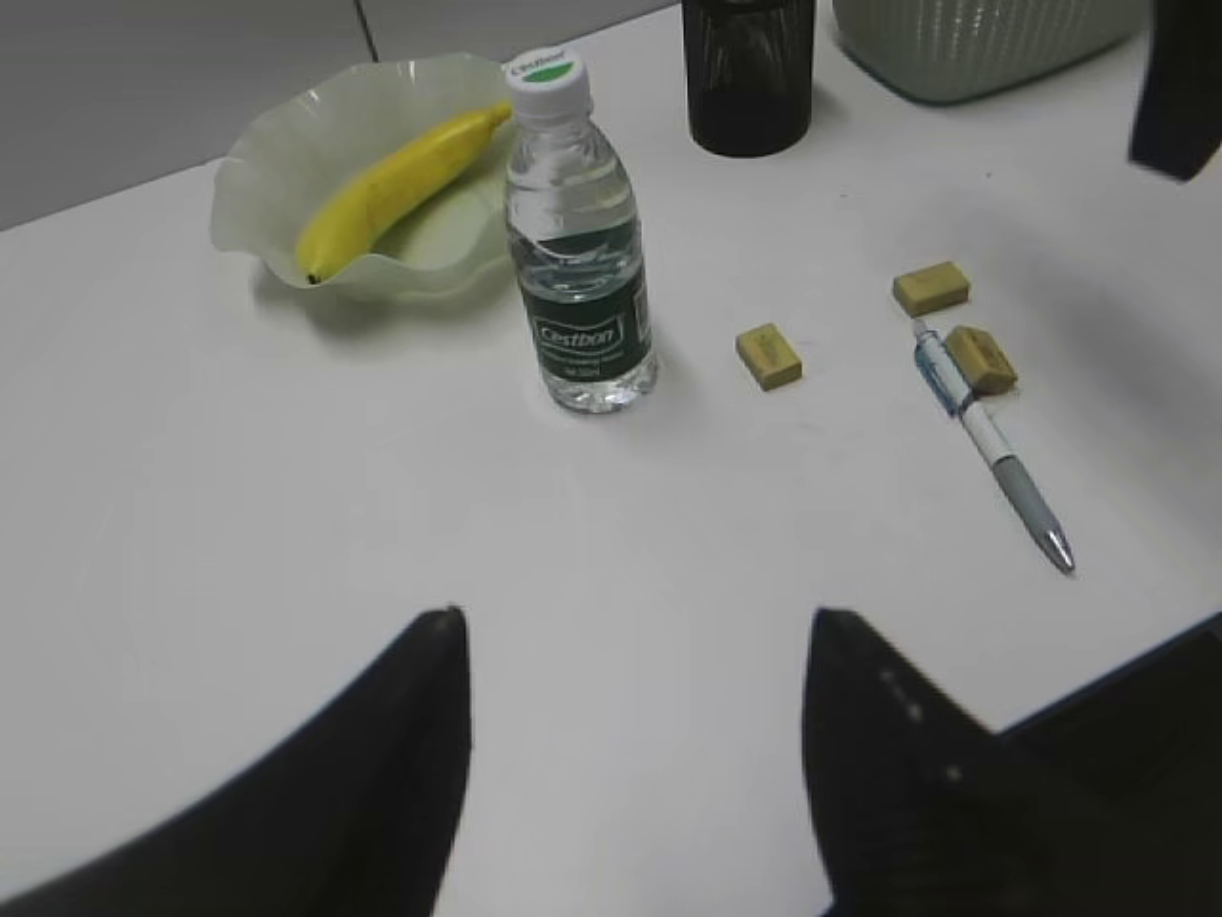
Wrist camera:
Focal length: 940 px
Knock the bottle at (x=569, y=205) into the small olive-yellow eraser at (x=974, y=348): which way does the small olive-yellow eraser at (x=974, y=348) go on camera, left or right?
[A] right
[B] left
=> A
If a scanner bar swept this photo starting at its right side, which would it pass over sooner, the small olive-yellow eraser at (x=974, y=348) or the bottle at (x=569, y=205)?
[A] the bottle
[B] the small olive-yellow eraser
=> B
